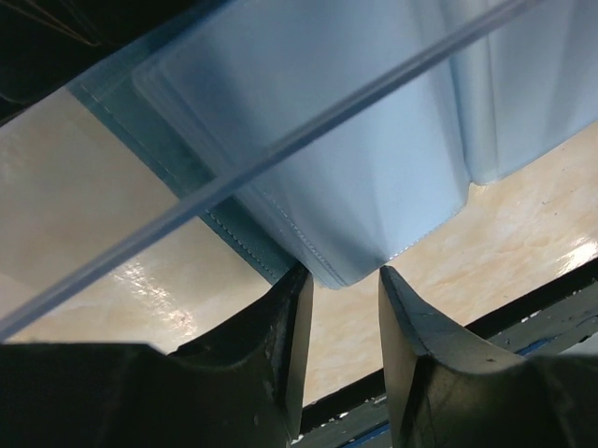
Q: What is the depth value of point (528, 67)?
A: 11.8 cm
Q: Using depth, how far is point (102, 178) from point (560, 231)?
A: 22.2 cm
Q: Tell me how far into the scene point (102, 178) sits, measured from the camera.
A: 10.6 cm
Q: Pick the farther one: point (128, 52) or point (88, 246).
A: point (88, 246)
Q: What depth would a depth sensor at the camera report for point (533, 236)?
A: 20.4 cm
